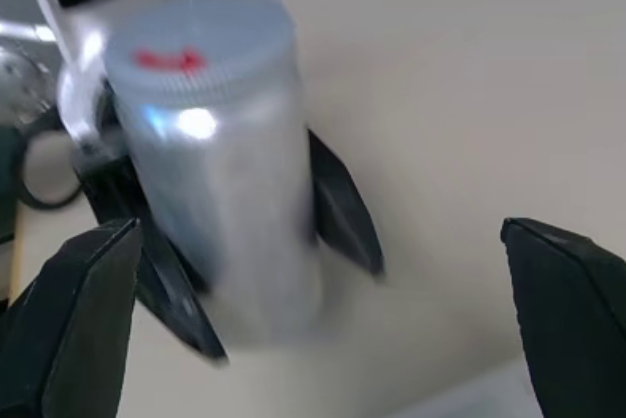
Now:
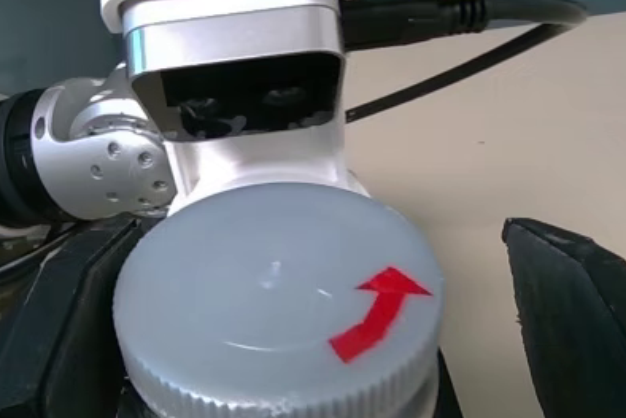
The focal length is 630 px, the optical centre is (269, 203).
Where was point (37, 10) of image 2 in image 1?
out of view
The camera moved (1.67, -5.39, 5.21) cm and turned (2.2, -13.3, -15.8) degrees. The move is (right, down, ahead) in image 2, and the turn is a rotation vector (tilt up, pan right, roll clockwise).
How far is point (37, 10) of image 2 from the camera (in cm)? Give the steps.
In image 1: out of view, so can't triangulate
Depth ~ 122.9 cm
